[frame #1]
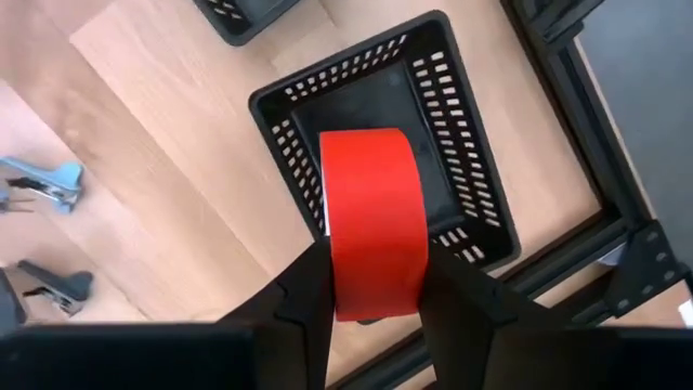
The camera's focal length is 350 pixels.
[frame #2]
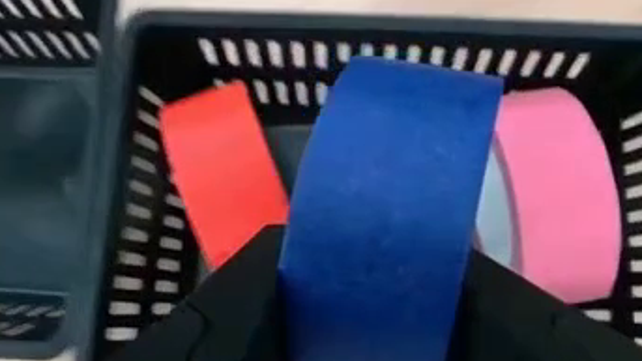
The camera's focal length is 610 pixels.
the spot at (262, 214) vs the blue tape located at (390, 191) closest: blue tape located at (390, 191)
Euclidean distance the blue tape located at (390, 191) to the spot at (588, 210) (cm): 8.9
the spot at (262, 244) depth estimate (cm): 9.6
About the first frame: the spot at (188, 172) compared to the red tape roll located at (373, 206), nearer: red tape roll located at (373, 206)
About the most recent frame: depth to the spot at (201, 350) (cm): 6.3
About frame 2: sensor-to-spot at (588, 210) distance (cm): 14.9
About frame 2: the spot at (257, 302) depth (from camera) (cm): 7.6
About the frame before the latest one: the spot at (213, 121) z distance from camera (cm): 23.5
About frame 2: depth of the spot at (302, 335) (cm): 8.6
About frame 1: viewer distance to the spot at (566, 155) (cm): 26.5
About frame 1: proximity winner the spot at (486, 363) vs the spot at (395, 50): spot at (486, 363)
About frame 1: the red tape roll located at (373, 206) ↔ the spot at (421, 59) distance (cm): 15.7
